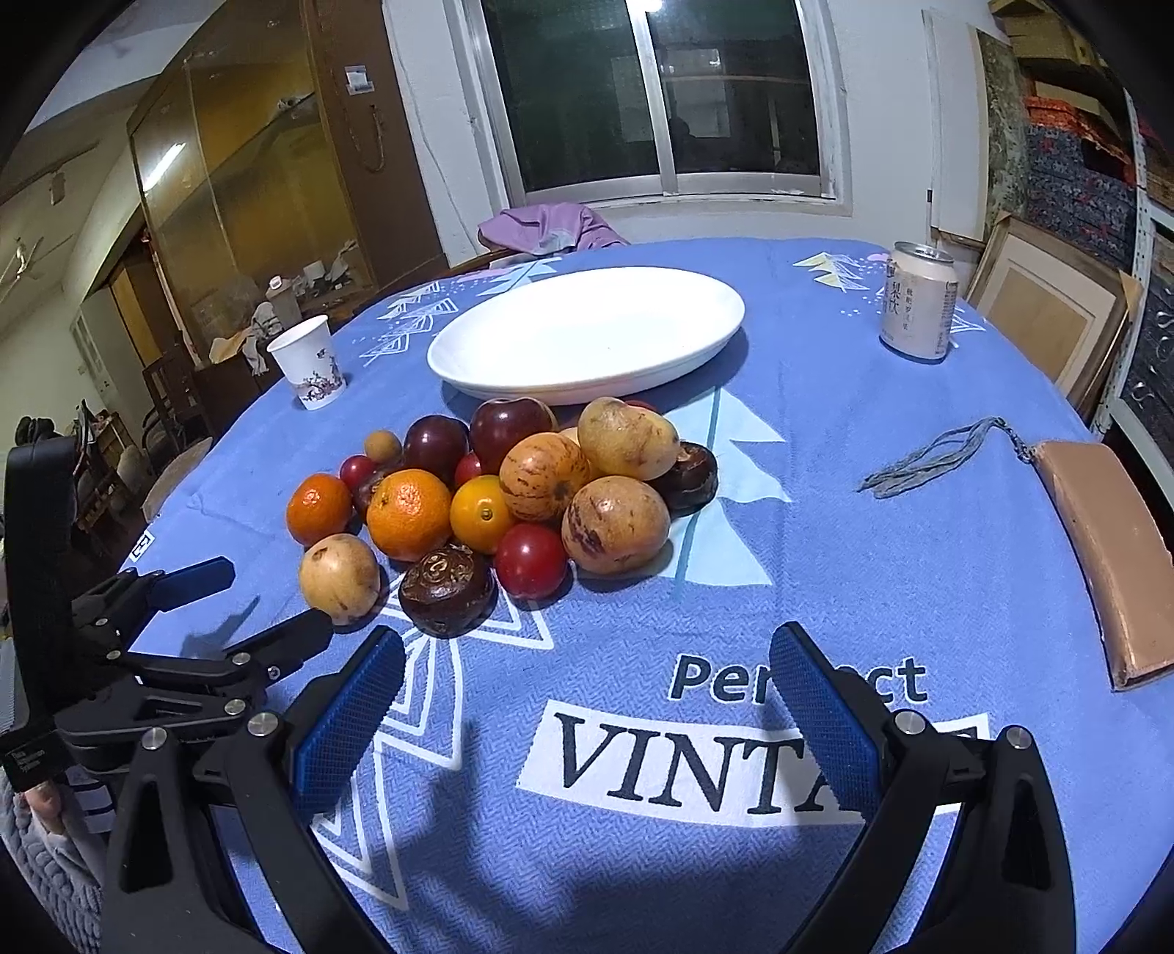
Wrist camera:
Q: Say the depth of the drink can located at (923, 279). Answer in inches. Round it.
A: 9 inches
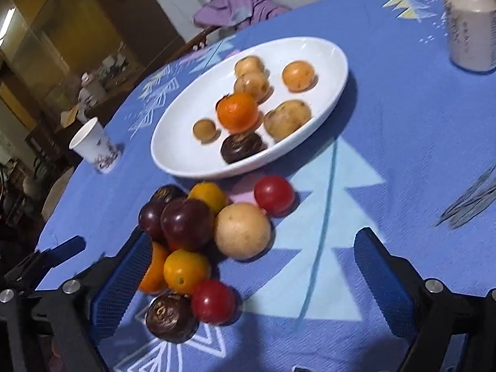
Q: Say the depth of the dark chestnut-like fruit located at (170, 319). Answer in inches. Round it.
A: 6 inches
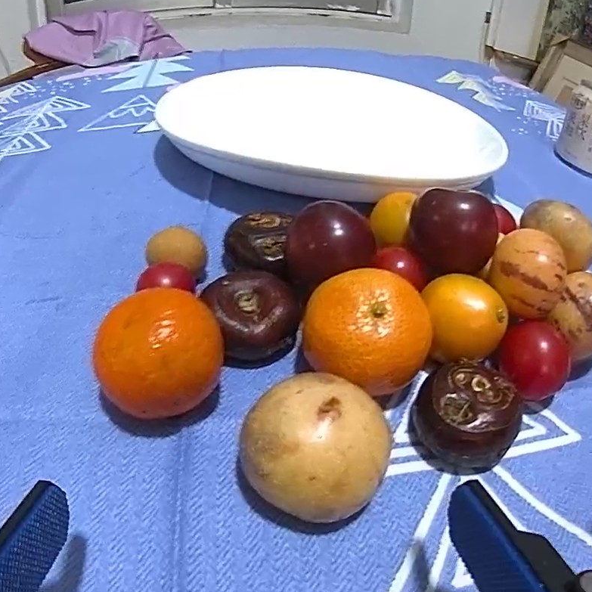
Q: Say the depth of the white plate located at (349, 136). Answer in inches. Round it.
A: 13 inches
